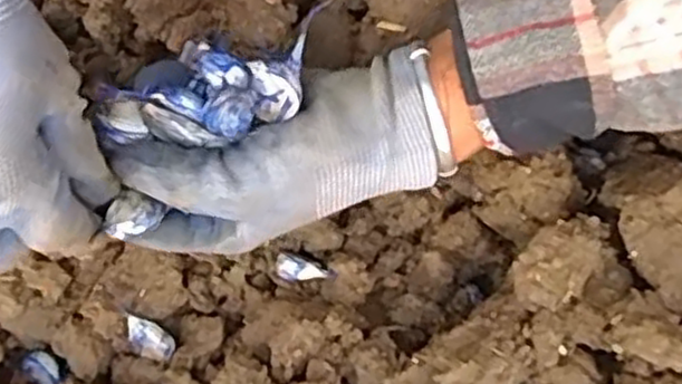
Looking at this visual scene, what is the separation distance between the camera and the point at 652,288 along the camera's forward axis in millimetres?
347

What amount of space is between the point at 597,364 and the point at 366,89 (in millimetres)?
154

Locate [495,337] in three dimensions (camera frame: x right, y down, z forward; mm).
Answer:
(63, 59, 337)

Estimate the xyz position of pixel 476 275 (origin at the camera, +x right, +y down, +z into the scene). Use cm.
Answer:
(6.8, 4.2, 41.5)

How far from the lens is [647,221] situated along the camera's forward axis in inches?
13.76

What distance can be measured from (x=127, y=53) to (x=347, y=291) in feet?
0.555

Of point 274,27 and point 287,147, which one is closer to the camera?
point 287,147

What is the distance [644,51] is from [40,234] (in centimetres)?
21.9

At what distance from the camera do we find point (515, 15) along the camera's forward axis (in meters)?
0.306

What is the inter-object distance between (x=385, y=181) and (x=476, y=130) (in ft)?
0.135

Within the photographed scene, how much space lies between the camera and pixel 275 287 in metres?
0.423

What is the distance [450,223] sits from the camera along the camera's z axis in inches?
16.04

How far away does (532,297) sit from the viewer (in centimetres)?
34.5

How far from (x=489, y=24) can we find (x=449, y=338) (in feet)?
0.430

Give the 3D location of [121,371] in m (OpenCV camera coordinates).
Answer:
(-0.113, 0.092, 0.420)

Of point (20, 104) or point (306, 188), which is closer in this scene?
point (20, 104)

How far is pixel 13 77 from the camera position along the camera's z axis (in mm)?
254

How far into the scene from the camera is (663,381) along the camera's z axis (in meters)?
0.336

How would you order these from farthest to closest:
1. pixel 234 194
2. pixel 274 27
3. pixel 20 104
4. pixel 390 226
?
pixel 390 226
pixel 274 27
pixel 234 194
pixel 20 104

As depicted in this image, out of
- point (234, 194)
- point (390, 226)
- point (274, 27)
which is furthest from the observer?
point (390, 226)

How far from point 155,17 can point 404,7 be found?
0.123m

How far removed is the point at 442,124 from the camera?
1.078 feet
